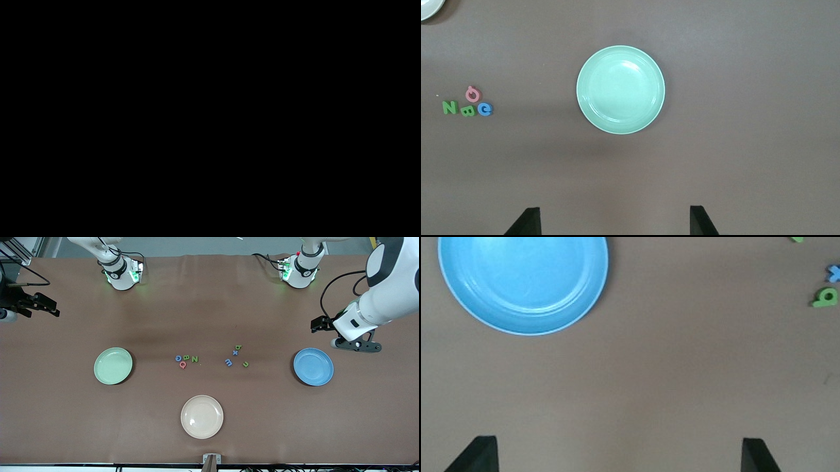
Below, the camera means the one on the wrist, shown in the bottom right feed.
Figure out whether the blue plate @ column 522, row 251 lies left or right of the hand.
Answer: To bring the tool in line with the blue plate @ column 522, row 251, nudge it left.
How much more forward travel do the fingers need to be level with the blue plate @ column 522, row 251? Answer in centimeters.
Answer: The approach depth from the fingertips to the blue plate @ column 522, row 251 is about 35.2 centimeters.
